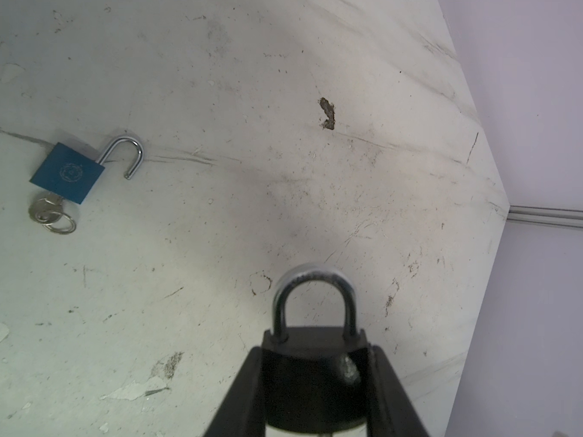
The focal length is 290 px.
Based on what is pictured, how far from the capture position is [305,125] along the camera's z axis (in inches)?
10.89

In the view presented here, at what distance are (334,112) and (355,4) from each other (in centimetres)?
11.5

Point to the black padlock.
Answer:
(310,392)

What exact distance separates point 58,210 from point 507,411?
2.517 ft

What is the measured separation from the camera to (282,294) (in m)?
0.088

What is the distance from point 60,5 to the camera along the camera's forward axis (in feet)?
0.551

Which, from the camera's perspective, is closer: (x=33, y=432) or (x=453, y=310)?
(x=33, y=432)

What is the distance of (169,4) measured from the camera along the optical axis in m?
0.197

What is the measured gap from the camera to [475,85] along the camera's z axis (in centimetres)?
48.3

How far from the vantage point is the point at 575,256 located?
58.8cm

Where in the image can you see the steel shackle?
(314, 281)

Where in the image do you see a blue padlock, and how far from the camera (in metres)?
[67,173], 0.172 metres

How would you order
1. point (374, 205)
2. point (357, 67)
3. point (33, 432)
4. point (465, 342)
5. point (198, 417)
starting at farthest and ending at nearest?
point (465, 342) > point (374, 205) > point (357, 67) > point (198, 417) > point (33, 432)

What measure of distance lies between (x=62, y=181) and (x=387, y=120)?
0.319 metres

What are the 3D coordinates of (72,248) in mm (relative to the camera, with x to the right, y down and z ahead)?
(-129, 16, 187)

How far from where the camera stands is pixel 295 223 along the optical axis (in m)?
0.284

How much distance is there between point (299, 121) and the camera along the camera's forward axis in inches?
10.69

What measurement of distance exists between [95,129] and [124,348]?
134mm

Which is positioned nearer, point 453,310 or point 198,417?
point 198,417

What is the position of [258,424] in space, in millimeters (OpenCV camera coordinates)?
(-9, 53, 85)
